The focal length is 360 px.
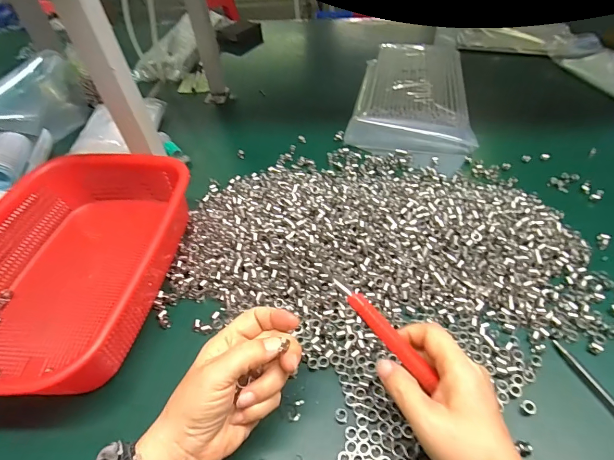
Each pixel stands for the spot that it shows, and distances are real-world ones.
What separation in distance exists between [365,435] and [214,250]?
252 millimetres

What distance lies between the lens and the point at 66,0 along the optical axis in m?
0.354

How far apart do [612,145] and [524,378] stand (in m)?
0.475

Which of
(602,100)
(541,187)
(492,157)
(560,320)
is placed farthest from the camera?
(602,100)

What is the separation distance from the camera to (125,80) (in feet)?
1.400

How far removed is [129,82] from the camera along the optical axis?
0.432 metres

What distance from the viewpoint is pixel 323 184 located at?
51.7cm

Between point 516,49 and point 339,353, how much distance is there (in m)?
0.873

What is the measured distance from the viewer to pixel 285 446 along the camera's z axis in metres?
0.303

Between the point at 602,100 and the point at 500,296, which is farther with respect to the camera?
the point at 602,100

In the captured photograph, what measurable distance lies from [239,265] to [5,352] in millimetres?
246

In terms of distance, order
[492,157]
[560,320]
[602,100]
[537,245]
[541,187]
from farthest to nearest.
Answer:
[602,100] → [492,157] → [541,187] → [537,245] → [560,320]

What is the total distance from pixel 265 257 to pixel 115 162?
262 mm

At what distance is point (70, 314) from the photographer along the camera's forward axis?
408 mm

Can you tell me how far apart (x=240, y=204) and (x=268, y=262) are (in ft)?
0.362

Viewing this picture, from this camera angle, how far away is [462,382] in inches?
8.92

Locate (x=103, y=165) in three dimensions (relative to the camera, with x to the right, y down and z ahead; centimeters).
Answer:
(-26.8, -8.5, 50.1)

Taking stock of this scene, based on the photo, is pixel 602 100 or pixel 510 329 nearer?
pixel 510 329

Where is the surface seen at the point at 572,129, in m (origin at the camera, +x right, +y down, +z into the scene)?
(0.474, -0.180, 0.611)

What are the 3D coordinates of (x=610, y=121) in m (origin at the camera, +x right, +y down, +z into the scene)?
(0.542, -0.194, 0.607)

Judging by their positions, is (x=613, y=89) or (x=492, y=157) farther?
(x=613, y=89)

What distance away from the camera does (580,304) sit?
35.8 centimetres

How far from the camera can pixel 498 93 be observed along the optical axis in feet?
2.345
